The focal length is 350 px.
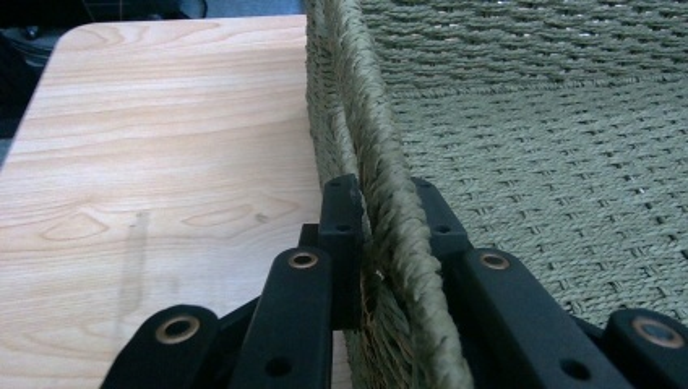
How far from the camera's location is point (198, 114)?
0.233 meters

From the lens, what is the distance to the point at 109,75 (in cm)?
25.0

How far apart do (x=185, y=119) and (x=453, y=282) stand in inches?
8.38

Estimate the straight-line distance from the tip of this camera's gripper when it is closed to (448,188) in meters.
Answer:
0.100

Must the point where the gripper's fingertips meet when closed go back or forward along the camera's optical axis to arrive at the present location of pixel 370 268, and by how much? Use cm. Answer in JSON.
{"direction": "back", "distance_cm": 3.0}

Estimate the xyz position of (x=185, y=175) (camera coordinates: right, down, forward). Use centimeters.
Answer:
(-9.2, -1.1, 20.4)

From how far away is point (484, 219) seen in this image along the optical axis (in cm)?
19.0

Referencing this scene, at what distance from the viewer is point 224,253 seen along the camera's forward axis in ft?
0.585

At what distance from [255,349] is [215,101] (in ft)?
0.723

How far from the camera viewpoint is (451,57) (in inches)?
9.24

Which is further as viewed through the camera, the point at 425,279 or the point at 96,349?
the point at 96,349

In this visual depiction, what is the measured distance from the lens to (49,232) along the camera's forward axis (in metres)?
0.180

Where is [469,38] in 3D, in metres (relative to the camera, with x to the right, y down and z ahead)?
(0.081, -0.102, 0.227)

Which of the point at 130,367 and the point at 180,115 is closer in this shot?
the point at 130,367

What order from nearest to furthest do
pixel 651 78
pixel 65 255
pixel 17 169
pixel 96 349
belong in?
pixel 96 349
pixel 65 255
pixel 17 169
pixel 651 78

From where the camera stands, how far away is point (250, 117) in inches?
9.18

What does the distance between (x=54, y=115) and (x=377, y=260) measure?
0.826 ft

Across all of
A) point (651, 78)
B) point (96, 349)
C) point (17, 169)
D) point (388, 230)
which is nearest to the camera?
point (388, 230)

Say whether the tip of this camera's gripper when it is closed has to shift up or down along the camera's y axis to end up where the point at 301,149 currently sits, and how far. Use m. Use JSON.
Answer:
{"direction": "up", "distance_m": 0.035}

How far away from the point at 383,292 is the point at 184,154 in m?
0.179

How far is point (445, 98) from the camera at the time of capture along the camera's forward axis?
0.786 feet

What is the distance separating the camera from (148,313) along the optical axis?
0.160 m

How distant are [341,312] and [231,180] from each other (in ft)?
0.464

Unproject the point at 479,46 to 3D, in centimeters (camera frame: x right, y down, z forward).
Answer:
(9.0, -9.9, 23.2)

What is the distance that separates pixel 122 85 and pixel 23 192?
94mm

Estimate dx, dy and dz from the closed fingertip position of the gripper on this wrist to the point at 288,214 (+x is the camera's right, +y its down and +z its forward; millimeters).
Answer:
(-40, 3, 79)

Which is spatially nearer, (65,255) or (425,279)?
(425,279)
